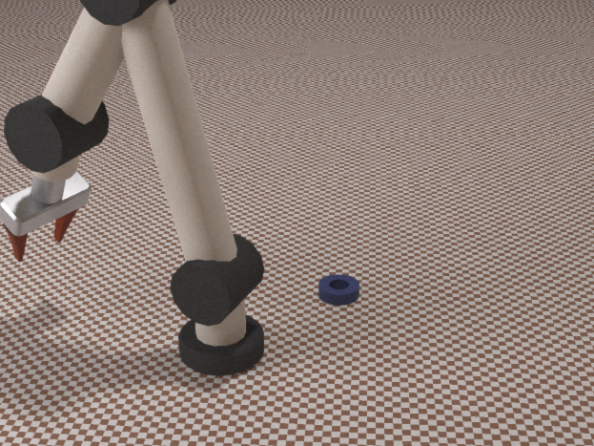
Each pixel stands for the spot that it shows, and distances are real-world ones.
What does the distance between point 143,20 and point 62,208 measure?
0.34 m

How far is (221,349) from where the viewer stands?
1.22 meters

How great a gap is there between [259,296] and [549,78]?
54.15 inches

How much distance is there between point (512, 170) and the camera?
73.69 inches

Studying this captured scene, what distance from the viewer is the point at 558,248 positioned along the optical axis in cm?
155.6

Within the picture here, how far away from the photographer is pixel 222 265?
1173 mm

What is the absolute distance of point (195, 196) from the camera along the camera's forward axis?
114.2 centimetres

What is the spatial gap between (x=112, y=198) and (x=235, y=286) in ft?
2.20

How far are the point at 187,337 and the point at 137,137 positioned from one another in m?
0.93

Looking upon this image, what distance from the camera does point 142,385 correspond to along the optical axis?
120.3 centimetres

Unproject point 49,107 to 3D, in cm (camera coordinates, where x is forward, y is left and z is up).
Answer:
(110.2, 31.2, 14.5)

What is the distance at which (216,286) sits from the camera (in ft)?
3.81

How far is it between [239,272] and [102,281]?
0.37 metres

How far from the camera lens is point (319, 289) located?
140.2 cm

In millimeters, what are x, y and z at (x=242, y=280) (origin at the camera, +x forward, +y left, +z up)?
(1190, 74, -77)

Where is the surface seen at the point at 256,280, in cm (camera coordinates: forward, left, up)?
(123.1, 5.6, -8.0)

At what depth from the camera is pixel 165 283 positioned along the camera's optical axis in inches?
57.28

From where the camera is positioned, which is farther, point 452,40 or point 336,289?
point 452,40

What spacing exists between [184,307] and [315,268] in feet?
1.15
